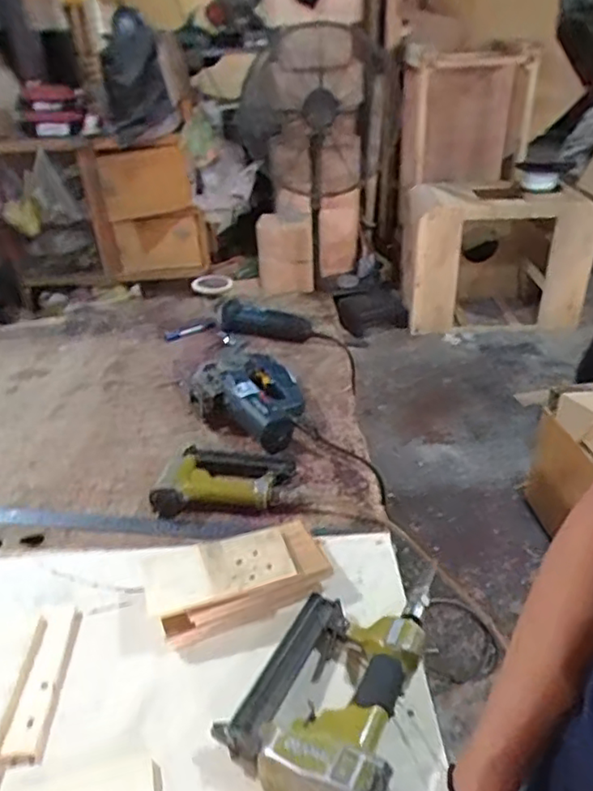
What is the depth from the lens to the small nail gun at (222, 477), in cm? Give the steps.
Opposite edges: (153, 486), (294, 474)
True size across the view: about 21.3 cm
Apparent size = sqrt((294 - 153)^2 + (486 - 474)^2) = 142 px
Focal length: about 610 px
Distance from the camera = focal length * true size / apparent size = 610 * 21.3 / 142 = 91.5 cm
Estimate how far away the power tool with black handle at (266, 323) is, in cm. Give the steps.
Opposite edges: (220, 314), (312, 327)
True size across the view: about 20.7 cm
Apparent size = sqrt((312 - 220)^2 + (327 - 314)^2) = 93 px
Distance from the camera = focal length * true size / apparent size = 610 * 20.7 / 93 = 135.8 cm
